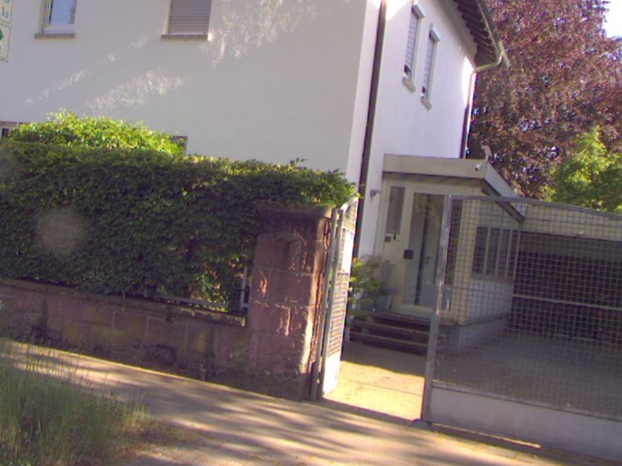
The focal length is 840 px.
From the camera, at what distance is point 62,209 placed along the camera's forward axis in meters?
8.82

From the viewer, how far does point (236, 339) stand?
8220mm

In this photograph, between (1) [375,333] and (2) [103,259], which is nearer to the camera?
(2) [103,259]

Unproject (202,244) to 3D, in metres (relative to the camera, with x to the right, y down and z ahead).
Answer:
(-1.11, 0.12, 8.48)

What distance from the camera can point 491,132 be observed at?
51.0 metres

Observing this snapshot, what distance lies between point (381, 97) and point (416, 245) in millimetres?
3483

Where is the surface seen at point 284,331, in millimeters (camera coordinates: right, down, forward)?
(-267, 893, 8026)

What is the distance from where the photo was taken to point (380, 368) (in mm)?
11262

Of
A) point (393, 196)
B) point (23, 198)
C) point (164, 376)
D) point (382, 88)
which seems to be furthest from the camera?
point (393, 196)

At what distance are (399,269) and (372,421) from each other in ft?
24.8

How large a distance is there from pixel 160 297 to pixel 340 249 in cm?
193

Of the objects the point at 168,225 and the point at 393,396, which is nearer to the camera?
the point at 168,225

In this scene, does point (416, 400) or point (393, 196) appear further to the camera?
point (393, 196)

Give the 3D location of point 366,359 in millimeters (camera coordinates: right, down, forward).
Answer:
(722, 1696, 12017)

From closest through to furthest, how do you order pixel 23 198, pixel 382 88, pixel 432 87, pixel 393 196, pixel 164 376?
pixel 164 376 < pixel 23 198 < pixel 382 88 < pixel 393 196 < pixel 432 87

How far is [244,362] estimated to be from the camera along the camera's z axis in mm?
8172

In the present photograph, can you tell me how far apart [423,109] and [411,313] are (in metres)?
4.68

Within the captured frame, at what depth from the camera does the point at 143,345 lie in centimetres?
852

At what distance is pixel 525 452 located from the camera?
748 centimetres

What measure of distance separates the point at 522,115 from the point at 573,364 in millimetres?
30923

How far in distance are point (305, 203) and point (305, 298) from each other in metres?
0.87

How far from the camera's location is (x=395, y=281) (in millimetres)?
16942

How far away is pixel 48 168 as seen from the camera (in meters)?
9.17
